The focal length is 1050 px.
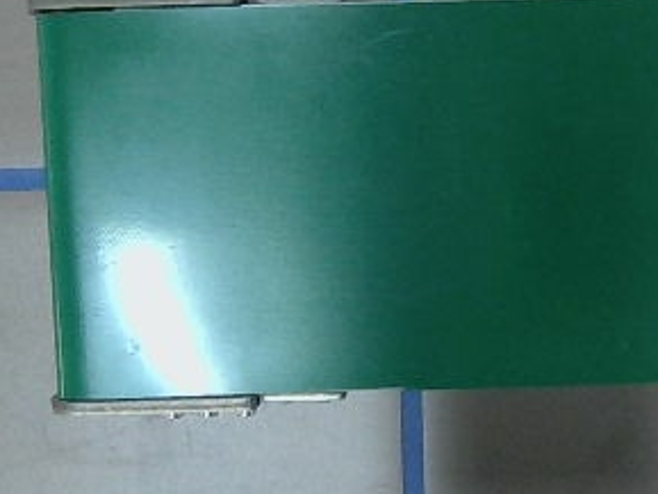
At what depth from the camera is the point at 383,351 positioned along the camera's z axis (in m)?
0.408

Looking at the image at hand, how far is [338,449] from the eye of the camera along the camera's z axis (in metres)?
0.488

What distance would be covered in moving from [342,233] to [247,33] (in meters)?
0.084

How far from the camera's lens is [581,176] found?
395 millimetres

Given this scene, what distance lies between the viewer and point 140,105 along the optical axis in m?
0.411

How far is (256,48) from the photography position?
0.404 meters

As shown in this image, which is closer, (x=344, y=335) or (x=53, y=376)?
(x=344, y=335)

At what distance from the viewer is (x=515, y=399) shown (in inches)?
18.79

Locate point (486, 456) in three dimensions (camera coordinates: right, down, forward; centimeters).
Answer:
(7.2, 9.6, 48.1)

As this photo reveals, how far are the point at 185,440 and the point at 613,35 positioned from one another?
0.263 metres

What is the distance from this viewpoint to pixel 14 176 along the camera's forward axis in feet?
1.608

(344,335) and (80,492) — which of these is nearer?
(344,335)

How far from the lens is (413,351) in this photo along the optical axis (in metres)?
0.407

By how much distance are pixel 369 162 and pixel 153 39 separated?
0.309 ft

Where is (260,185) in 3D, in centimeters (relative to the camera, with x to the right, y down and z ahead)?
(-2.6, -2.4, 40.9)

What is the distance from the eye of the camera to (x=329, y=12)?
1.313 ft

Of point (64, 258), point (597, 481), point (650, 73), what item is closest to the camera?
point (650, 73)

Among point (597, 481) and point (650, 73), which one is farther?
point (597, 481)

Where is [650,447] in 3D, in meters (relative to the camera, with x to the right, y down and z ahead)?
(0.147, 0.092, 0.473)

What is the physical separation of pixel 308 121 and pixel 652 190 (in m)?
0.134

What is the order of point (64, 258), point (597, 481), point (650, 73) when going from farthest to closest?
point (597, 481) > point (64, 258) > point (650, 73)

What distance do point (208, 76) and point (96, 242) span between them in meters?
0.077
